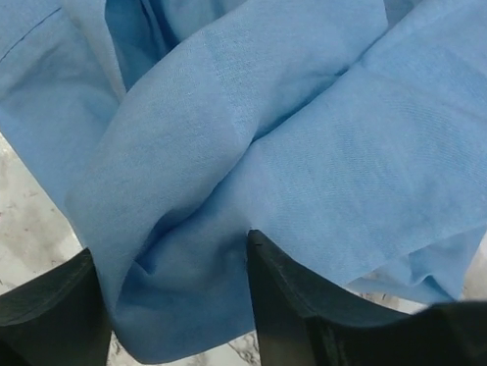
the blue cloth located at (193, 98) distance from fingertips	5 centimeters.
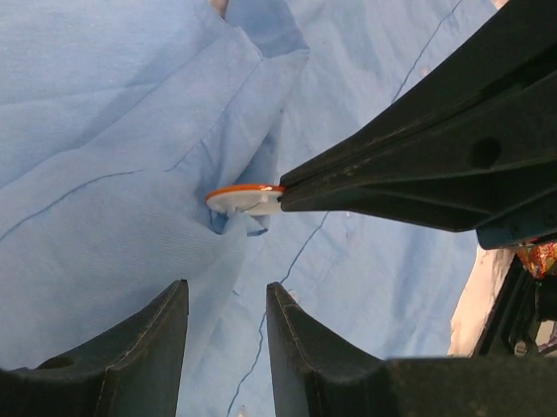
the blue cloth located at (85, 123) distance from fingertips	13 centimeters.
